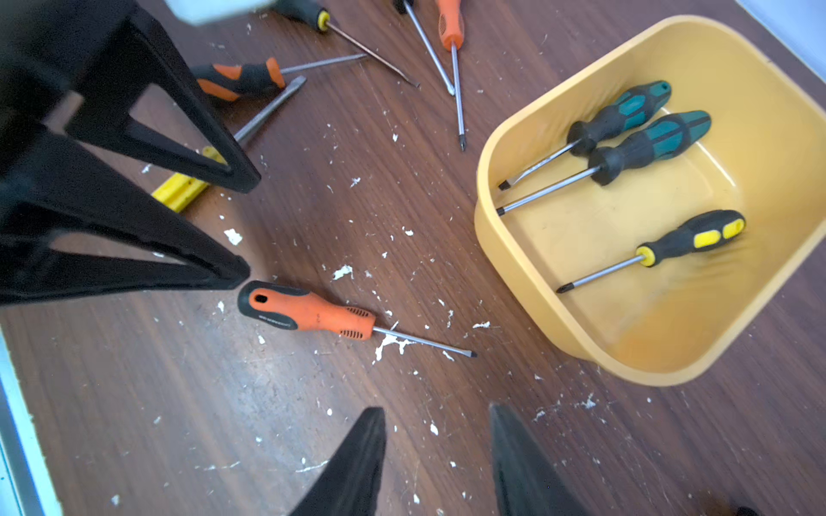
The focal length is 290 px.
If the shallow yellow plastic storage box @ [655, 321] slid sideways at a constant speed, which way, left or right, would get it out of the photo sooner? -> right
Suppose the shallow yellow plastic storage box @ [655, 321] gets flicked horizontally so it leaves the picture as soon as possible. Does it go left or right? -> right
